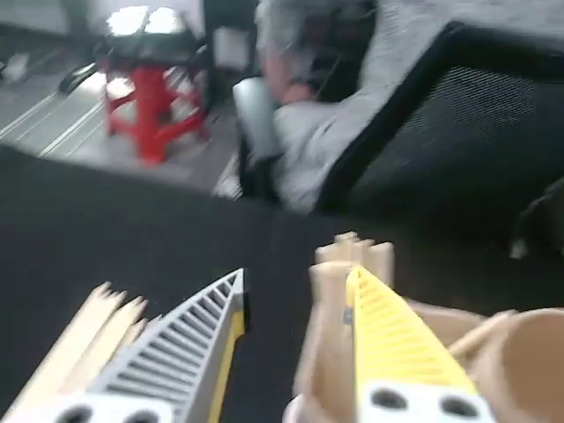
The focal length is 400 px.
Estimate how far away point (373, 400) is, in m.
0.075
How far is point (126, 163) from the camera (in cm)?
149.4
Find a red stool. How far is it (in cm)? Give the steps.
Position in the image: (153, 129)
Edge pixels: (132, 69), (169, 142)
Size in pixels = √((169 − 132)² + (142 − 69)²) = 82 px
Physical size ≈ 29.1 cm
Distance from the camera = focal length × physical size / size in pixels = 400 × 29.1 / 82 = 142.0 cm
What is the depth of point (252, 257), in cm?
40.4
